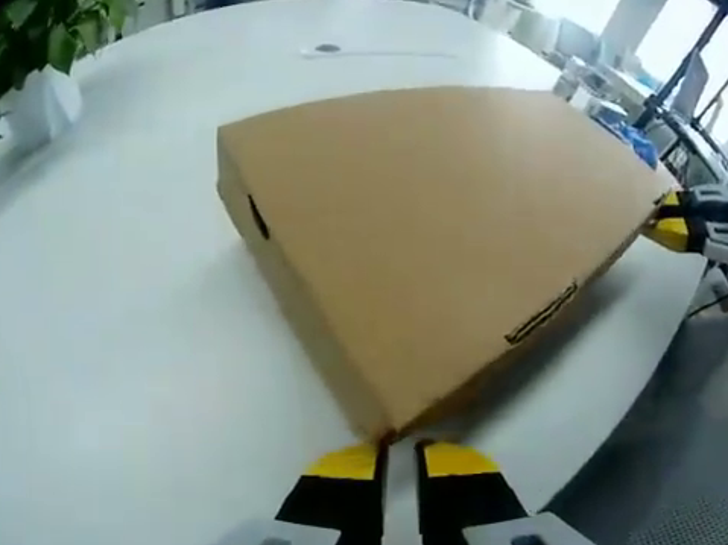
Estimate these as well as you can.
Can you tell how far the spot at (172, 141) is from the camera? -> 267 millimeters
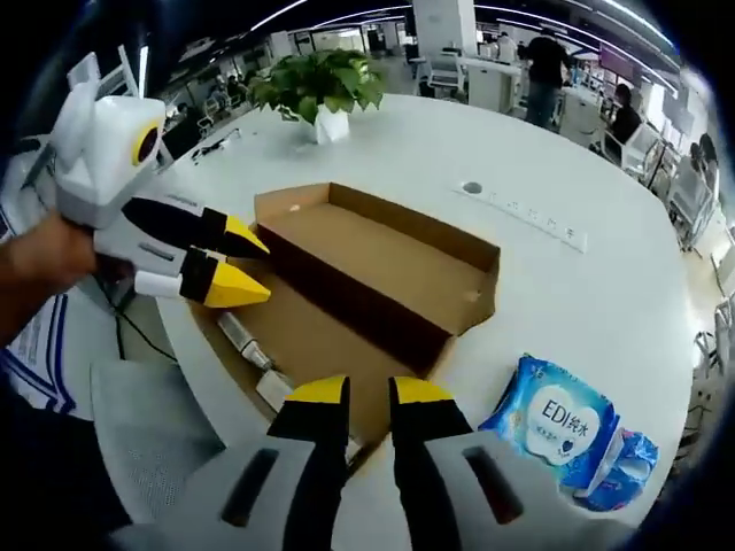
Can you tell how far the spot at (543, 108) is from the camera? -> 1530 millimeters
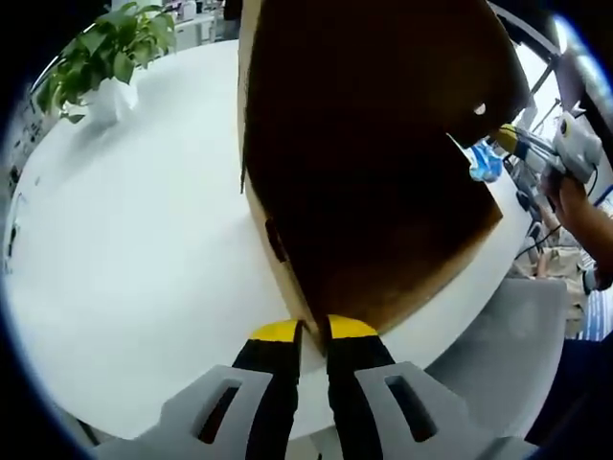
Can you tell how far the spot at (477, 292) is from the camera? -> 233 millimeters
